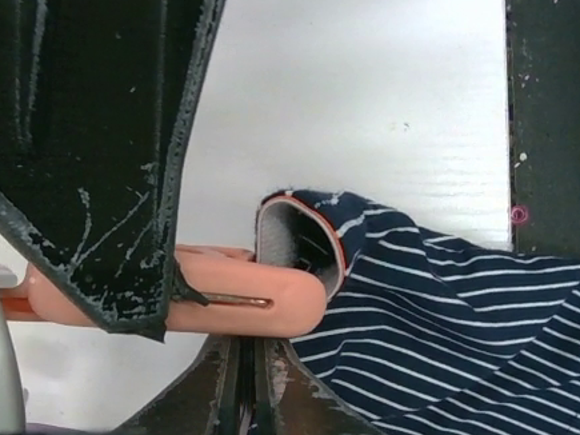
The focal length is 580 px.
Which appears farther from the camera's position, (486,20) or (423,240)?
(486,20)

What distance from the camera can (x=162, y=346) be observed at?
29.1 centimetres

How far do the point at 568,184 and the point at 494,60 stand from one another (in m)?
0.065

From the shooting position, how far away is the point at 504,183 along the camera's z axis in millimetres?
259

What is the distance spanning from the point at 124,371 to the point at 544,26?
0.874 ft

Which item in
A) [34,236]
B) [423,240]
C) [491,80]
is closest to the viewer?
[34,236]

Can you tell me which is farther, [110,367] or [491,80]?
[110,367]

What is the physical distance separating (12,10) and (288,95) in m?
0.225

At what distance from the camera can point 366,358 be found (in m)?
0.247

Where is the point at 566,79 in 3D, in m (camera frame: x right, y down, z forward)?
(0.126, -0.063, 0.274)

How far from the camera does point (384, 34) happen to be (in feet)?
0.935

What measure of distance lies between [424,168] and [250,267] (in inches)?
6.87

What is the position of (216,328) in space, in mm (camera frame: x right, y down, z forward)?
(-14, 22, 111)

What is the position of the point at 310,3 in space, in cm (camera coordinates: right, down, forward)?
(0.9, -10.7, 29.8)

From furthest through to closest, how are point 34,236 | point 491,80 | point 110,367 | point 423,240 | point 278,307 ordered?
point 110,367 > point 491,80 > point 423,240 > point 278,307 > point 34,236

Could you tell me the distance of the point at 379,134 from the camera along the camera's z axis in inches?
10.93

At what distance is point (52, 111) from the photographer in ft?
0.262

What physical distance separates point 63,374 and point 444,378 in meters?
0.199

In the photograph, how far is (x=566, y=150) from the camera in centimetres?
27.0

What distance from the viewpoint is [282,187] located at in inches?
11.27

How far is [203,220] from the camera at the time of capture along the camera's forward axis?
0.969 ft

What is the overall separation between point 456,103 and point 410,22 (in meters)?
0.046

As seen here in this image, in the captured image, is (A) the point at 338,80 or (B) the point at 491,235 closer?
(B) the point at 491,235
